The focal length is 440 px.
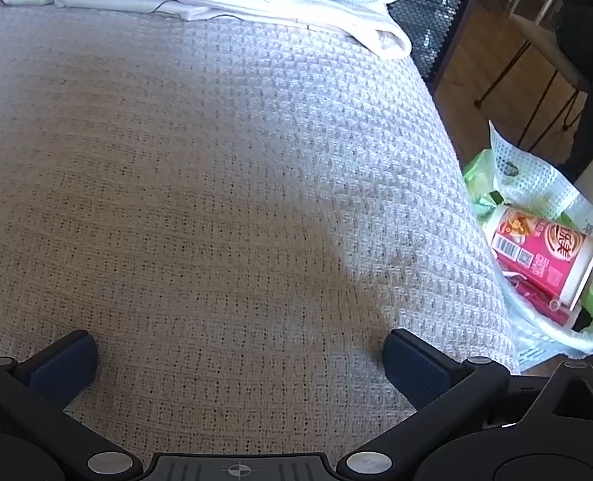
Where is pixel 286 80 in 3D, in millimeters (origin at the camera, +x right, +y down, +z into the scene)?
(-4, -83, 219)

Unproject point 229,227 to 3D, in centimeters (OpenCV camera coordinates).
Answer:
(-2.5, -0.5, 16.8)

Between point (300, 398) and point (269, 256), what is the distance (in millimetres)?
54

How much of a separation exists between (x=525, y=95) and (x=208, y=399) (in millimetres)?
1499

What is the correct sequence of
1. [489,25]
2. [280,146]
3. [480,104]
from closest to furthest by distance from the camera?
[280,146] → [480,104] → [489,25]

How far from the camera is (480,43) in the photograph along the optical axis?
1524 mm

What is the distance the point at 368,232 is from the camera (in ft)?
0.591

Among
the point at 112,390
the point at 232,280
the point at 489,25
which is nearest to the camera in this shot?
the point at 112,390

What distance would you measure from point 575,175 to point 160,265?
0.755m

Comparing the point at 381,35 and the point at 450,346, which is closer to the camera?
the point at 450,346

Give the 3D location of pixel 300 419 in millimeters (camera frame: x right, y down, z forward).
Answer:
(2, 57, 134)

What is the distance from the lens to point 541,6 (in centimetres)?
207.7

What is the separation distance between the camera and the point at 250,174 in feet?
0.595

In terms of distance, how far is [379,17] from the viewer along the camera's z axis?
256 mm

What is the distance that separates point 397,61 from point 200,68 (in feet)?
0.463

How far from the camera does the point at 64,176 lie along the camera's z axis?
160mm

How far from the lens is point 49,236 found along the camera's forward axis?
0.480ft

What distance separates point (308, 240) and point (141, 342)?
74mm

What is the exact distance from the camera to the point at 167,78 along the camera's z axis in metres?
0.205

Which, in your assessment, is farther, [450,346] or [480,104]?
[480,104]

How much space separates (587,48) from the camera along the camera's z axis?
73.6 cm

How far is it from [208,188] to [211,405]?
0.279 ft

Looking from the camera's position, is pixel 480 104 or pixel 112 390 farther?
pixel 480 104
